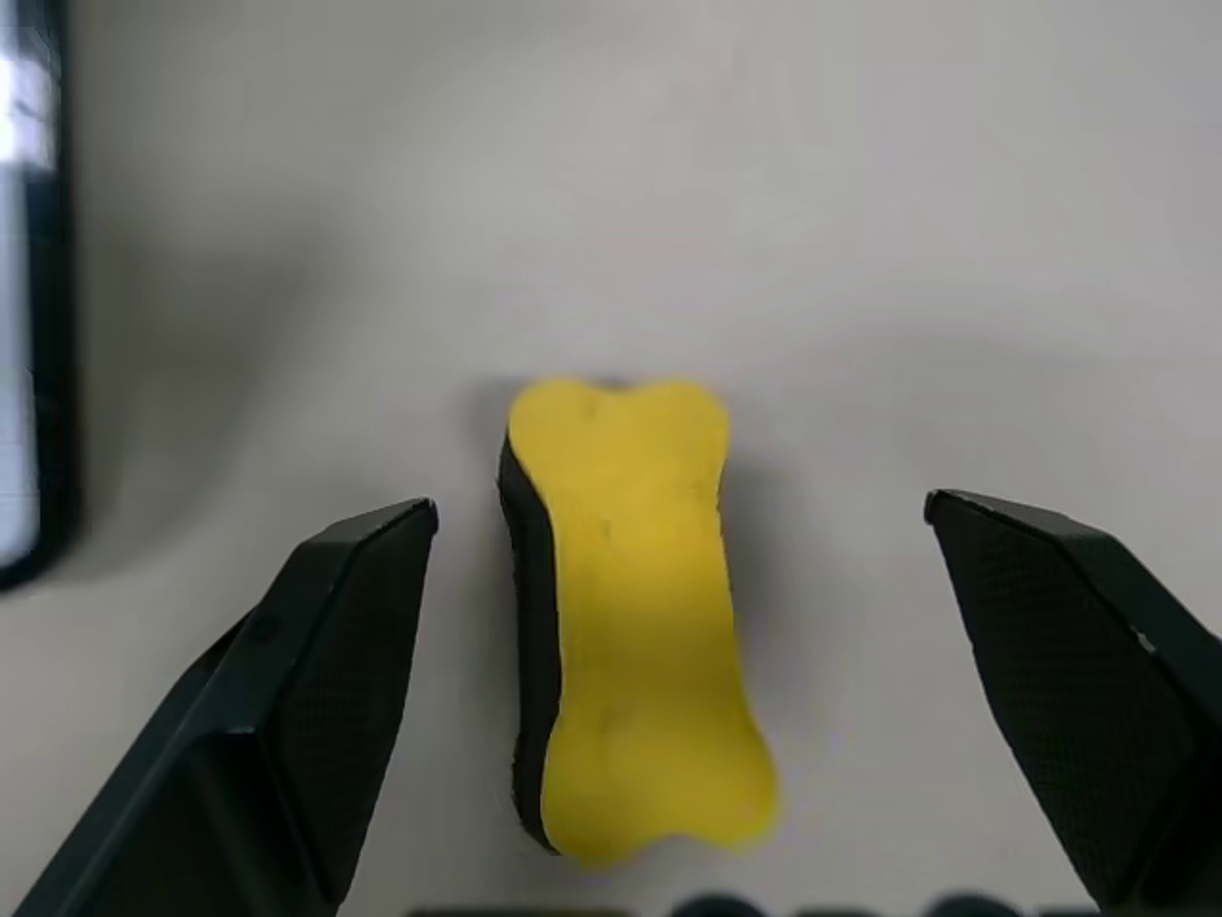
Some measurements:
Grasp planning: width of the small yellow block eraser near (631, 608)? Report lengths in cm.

about 3.1 cm

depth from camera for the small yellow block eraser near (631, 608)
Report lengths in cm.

about 10.7 cm

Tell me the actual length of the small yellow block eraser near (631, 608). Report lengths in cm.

about 6.5 cm

